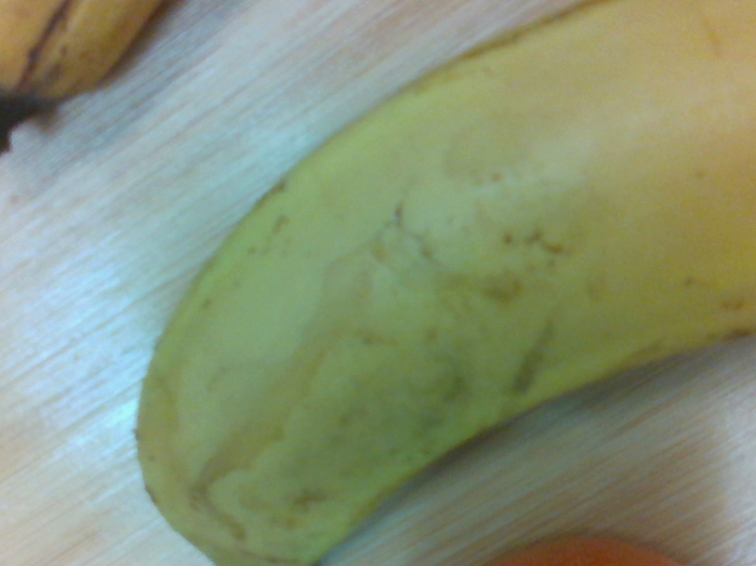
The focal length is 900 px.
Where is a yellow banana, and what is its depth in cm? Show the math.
Position in the image: (495, 277)
Edges: (401, 94), (573, 390)
Size in pixels = √((573 - 401)² + (390 - 94)²) = 342 px
Physical size ≈ 3.5 cm
Distance from the camera = focal length × physical size / size in pixels = 900 × 3.5 / 342 = 9.2 cm
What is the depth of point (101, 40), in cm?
10.0
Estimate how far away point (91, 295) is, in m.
0.12
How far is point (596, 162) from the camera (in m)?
0.08
